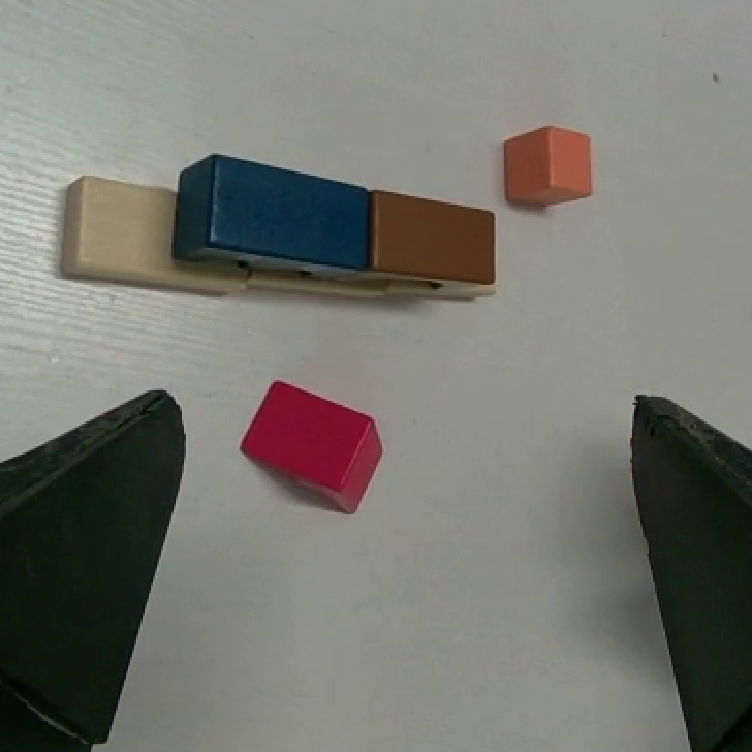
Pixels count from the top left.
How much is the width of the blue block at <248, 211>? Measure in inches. 1.2 inches
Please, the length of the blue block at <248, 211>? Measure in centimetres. 6.3 centimetres
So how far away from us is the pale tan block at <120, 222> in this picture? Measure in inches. 10.2 inches
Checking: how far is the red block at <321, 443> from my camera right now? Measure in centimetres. 29.5 centimetres
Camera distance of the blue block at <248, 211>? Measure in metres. 0.256 metres
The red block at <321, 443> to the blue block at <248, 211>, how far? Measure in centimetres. 9.0 centimetres
